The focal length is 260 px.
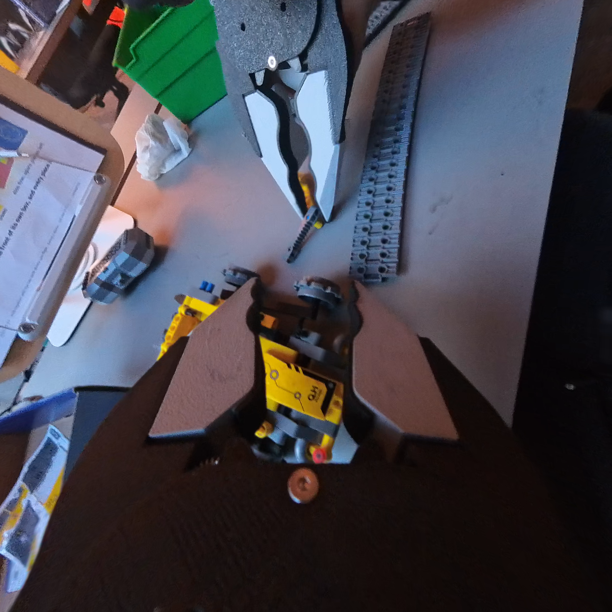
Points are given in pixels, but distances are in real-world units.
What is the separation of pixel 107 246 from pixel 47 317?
15.3 centimetres

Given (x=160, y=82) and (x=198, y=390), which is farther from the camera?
(x=160, y=82)

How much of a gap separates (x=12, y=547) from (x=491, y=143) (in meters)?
0.613

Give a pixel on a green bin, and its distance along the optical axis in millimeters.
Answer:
[172,66], 340 millimeters

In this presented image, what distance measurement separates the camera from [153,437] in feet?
0.202

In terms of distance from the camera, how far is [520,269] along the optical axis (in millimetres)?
163

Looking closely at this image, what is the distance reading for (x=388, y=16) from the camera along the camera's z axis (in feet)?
0.922

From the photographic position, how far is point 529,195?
0.172 m

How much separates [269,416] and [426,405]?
120 mm

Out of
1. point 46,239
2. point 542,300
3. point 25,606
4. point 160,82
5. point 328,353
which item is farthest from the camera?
point 160,82

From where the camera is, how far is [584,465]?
0.596ft

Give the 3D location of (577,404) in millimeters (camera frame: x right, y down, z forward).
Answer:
(204, 75, 193)

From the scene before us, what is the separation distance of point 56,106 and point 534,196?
1.650 ft

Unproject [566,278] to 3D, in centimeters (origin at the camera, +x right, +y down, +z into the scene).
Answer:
(22.0, -2.4, 21.7)

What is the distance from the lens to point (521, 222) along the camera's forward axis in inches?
6.68

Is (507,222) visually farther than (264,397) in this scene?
Yes

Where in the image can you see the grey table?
(463, 231)

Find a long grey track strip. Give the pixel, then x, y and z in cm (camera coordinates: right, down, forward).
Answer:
(381, 198), at (6.2, -8.9, 21.3)

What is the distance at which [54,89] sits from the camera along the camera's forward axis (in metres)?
1.406

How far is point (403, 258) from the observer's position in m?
0.198
